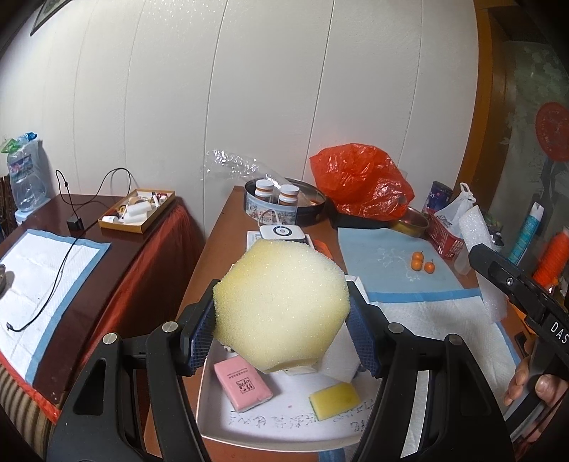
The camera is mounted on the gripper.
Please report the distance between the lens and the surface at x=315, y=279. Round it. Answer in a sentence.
It's about 10 cm away.

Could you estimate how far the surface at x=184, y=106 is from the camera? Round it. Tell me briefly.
67 cm from the camera.

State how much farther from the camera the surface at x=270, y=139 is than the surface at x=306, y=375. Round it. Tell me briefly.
Approximately 49 cm.

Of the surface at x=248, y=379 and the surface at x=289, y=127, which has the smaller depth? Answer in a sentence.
The surface at x=248, y=379 is nearer.

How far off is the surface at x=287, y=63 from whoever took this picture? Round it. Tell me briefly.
Looks like 60 cm.

